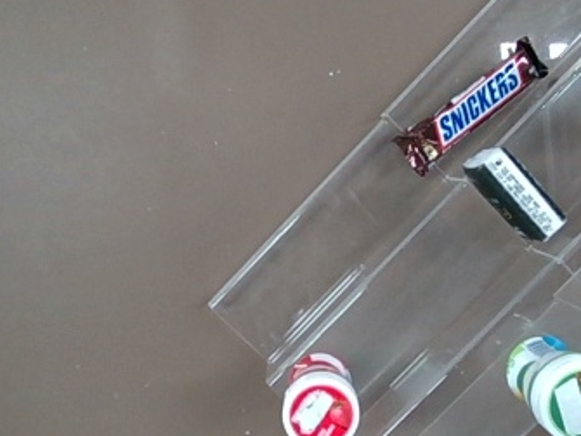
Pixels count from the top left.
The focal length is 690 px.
* **farther from viewpoint the spot at (297, 6) vs the spot at (344, 426):** the spot at (297, 6)
* **camera depth of the spot at (394, 304):** 60.1 cm
* **measured distance the spot at (394, 304) to the spot at (344, 426):** 18.6 cm
* **the spot at (359, 98) range from camera:** 60.3 cm
